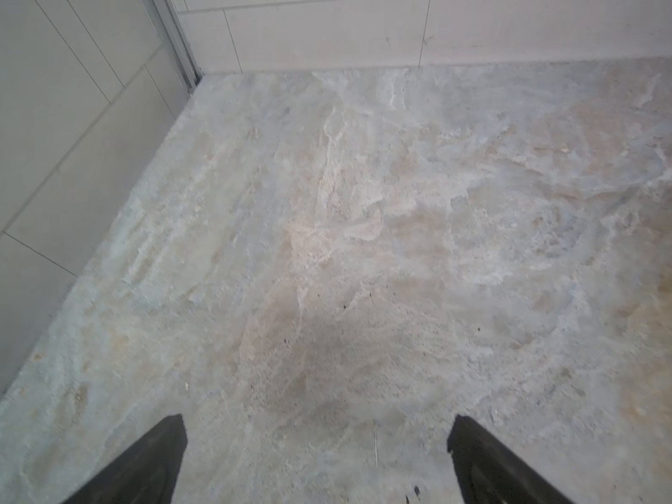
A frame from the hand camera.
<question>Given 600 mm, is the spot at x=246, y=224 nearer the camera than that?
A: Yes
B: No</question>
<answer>A</answer>
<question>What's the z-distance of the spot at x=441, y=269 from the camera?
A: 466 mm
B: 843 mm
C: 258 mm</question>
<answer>C</answer>
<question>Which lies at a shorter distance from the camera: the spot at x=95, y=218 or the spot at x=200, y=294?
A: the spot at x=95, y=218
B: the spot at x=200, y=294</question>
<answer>B</answer>
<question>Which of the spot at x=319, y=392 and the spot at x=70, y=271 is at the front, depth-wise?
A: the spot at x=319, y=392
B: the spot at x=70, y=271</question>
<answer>A</answer>
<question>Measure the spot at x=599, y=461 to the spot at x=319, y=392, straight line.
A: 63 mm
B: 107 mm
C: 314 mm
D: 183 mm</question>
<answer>D</answer>
